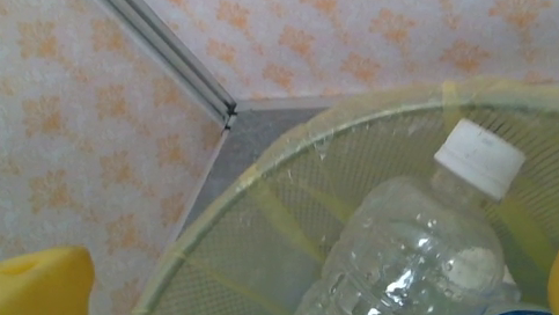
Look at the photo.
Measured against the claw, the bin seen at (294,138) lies left.
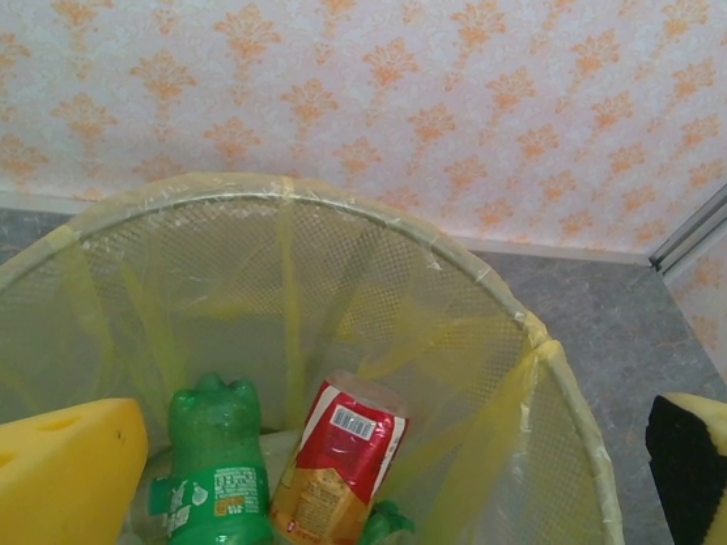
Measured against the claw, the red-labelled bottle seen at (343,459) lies left.
